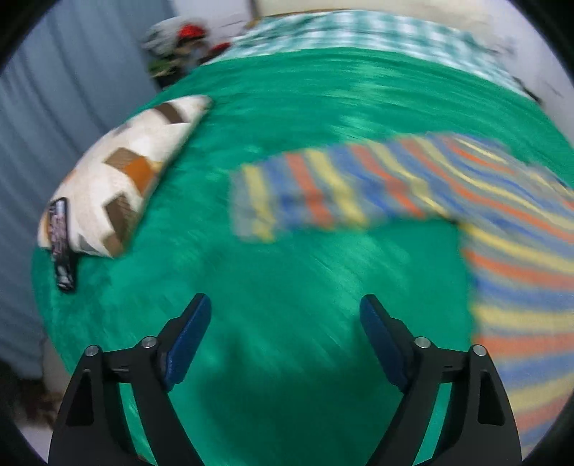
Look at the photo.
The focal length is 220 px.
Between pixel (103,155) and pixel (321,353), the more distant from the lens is pixel (103,155).
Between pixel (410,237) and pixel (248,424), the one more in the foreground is pixel (248,424).
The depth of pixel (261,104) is 36.0 cm.
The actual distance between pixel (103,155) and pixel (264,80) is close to 41.1 cm.
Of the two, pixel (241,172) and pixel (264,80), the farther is pixel (264,80).
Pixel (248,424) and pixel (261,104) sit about 45.5 cm from each other.
